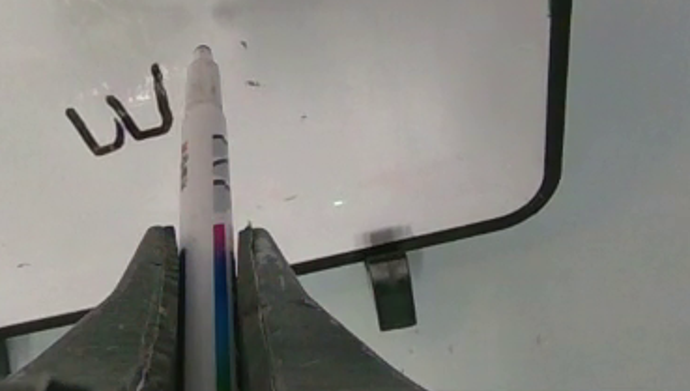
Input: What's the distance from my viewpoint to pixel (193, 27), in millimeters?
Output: 203 millimeters
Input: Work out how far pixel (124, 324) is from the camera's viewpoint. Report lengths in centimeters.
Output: 9.5 centimeters
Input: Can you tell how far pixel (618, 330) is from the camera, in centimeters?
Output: 29.4 centimeters
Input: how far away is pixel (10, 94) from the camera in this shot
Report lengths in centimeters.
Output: 20.6 centimeters
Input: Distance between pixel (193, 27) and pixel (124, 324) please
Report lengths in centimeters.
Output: 12.4 centimeters
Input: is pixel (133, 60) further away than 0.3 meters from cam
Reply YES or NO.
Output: NO
